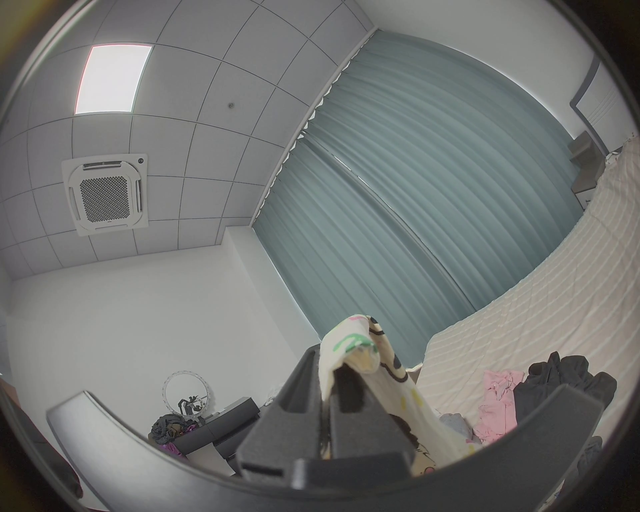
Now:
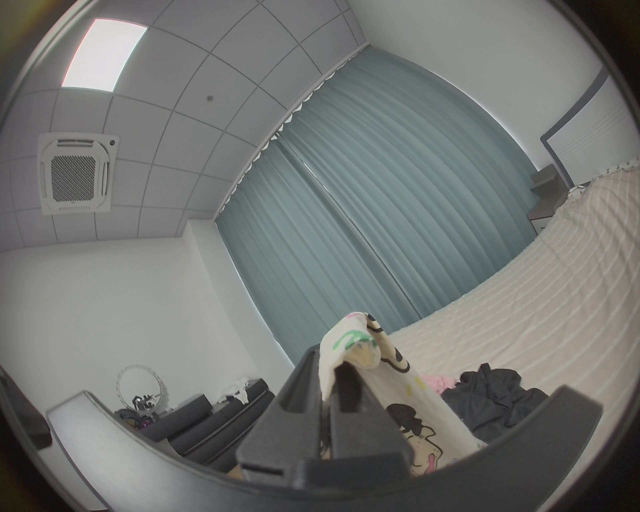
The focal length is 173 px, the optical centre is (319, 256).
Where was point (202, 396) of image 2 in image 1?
[249, 399]
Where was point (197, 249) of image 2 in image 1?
[238, 255]
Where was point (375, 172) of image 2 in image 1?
[411, 157]
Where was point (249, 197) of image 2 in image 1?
[283, 199]
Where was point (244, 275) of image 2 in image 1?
[286, 276]
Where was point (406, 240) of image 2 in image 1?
[454, 226]
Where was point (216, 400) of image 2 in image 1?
[263, 403]
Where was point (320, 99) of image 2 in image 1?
[340, 90]
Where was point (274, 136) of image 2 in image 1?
[300, 135]
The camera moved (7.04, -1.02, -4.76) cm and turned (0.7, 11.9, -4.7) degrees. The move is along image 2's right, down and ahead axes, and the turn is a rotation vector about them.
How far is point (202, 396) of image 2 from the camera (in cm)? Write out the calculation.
In image 1: (249, 399)
Lens distortion: too large to triangulate
Estimated depth: about 112.4 cm
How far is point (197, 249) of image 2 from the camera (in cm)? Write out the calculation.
In image 1: (238, 255)
Lens distortion: too large to triangulate
Estimated depth: about 203.9 cm
